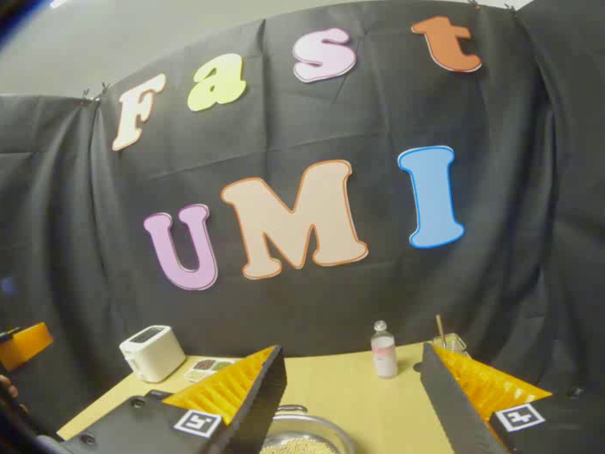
Estimate how far from the lens the spot at pixel (x=370, y=328) is.
Answer:
769 mm
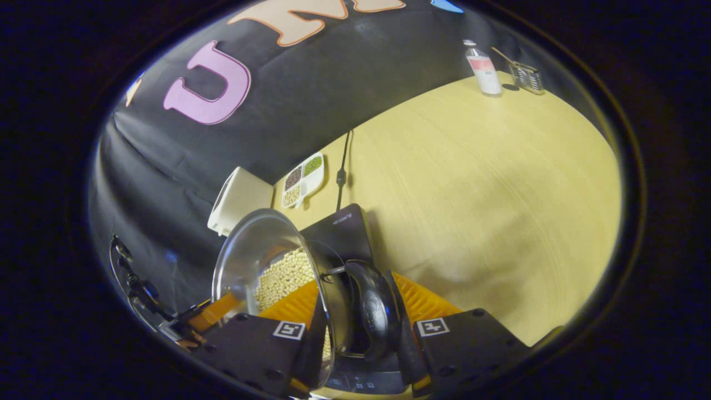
Estimate how far from the lens the spot at pixel (x=382, y=336) is.
Answer:
81 mm
